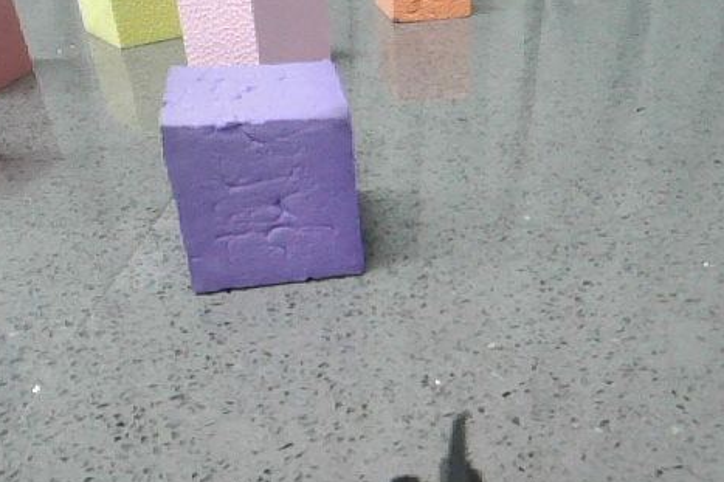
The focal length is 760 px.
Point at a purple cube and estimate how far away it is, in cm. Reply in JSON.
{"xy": [258, 138], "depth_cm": 23.6}
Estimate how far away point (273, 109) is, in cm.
24.2
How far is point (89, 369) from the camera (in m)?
0.23
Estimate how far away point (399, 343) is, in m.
0.24
